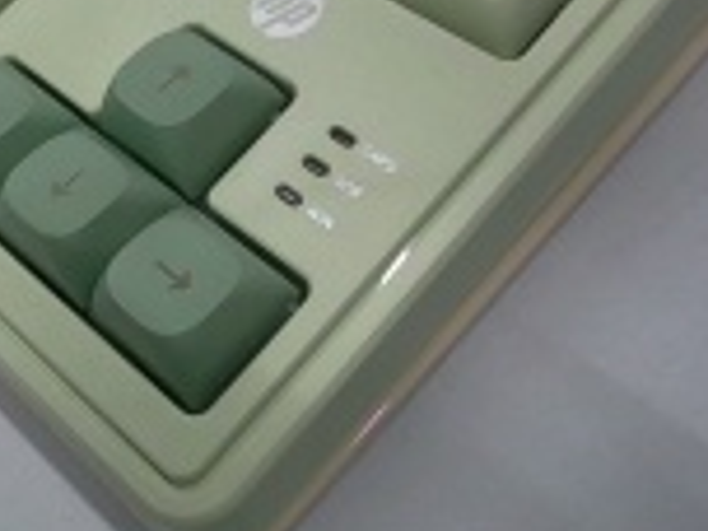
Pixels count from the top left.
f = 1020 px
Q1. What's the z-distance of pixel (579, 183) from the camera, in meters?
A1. 0.138 meters

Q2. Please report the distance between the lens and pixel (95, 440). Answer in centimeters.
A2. 11.2 centimeters

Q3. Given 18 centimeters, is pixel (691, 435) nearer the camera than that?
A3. yes

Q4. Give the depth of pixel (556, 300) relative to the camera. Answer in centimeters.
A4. 13.7 centimeters

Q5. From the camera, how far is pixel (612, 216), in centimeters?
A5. 14.2 centimeters

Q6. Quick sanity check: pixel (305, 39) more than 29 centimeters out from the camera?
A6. no

